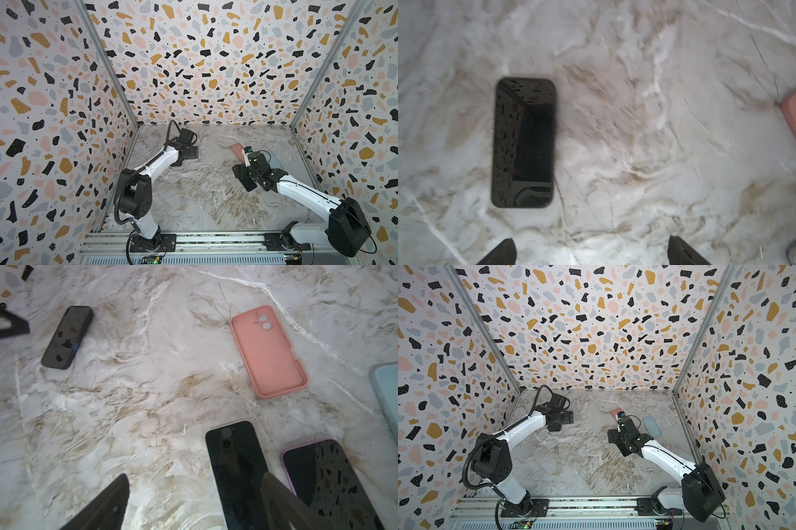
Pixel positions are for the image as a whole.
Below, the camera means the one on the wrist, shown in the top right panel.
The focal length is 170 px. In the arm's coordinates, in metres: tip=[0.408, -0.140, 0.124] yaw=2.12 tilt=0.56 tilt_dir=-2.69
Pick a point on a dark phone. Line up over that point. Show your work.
Dark phone: at (523, 142)
Where the gripper would land: (585, 206)
Error right in the picture: about -0.077 m
Error up in the picture: about 0.077 m
Picture right, in the arm's axes = (cos(yaw), sin(yaw)) = (cos(2.12), sin(2.12)) = (-0.522, 0.853)
Picture up, in the arm's axes = (-sin(yaw), cos(yaw)) = (-0.853, -0.522)
Move = error right * picture right + error up * picture up = -0.077 * (-0.522, 0.853) + 0.077 * (-0.853, -0.522) = (-0.025, -0.106) m
Target = tip + move = (0.408, -0.140) + (-0.025, -0.106) = (0.383, -0.246) m
Length of the move = sqrt((-0.025)^2 + (-0.106)^2) = 0.109 m
Already lined up (within 0.02 m)? 0.109 >= 0.02, so no
